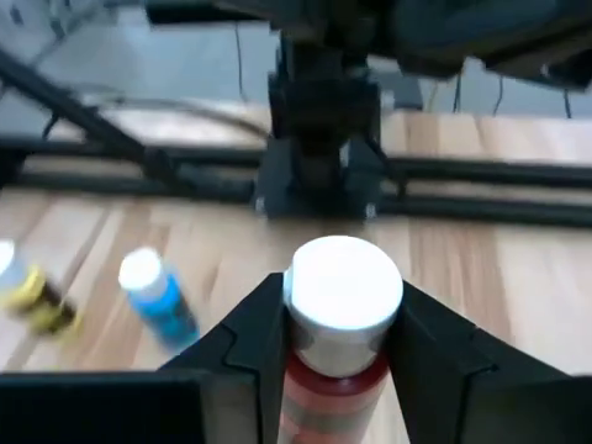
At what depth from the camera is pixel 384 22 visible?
16.3 cm

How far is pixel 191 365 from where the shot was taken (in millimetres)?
61

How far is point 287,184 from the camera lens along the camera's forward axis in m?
0.40

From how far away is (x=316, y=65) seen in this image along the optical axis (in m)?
0.28

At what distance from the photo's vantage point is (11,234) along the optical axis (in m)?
0.41

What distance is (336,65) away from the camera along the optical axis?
28.5 cm

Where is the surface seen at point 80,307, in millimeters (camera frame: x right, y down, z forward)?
(-188, 75, 353)

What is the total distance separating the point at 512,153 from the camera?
44.6 centimetres

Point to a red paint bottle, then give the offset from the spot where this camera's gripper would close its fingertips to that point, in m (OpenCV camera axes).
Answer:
[328, 369], offset (-0.004, 0.014, -0.018)

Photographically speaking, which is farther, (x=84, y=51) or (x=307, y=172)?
(x=84, y=51)

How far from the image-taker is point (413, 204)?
38.6 cm

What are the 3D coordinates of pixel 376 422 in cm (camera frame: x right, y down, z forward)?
(5.7, 14.0, 28.0)

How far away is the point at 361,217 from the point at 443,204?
0.271 feet

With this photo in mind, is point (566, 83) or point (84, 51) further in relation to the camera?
point (84, 51)

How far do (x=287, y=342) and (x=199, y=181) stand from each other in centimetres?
33.1

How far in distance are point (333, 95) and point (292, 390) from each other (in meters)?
0.25

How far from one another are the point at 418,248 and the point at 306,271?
0.30m

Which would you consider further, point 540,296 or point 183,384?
point 540,296
